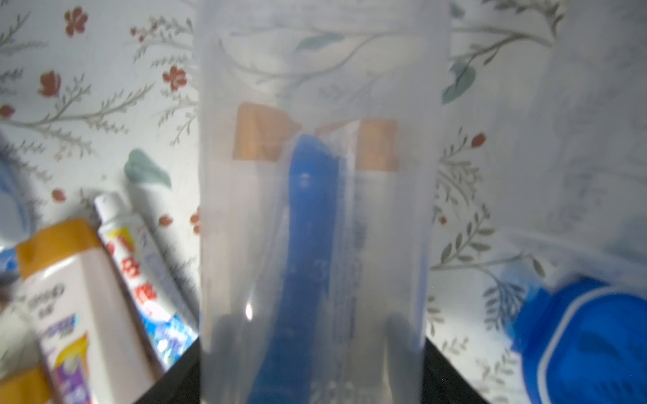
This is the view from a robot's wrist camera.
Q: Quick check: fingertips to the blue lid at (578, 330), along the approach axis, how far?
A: 13 millimetres
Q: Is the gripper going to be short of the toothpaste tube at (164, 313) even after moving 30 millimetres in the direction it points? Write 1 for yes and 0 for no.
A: 0
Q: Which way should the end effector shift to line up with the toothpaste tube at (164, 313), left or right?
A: left
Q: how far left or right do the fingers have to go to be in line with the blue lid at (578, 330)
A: 133 millimetres to the right
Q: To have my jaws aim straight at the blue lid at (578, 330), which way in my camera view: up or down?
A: down
